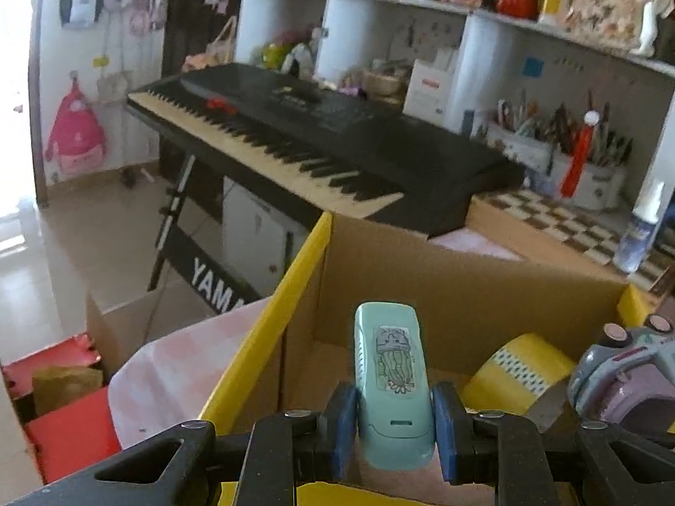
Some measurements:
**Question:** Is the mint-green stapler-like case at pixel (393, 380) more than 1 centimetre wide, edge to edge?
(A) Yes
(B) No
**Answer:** (A)

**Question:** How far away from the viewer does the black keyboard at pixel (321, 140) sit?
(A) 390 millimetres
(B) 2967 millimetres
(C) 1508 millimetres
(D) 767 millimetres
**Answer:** (D)

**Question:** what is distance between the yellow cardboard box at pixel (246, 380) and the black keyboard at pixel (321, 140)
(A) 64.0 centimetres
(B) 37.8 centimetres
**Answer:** (A)

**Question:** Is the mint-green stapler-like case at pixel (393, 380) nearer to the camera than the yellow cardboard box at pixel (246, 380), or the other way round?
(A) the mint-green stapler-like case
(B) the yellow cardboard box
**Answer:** (A)

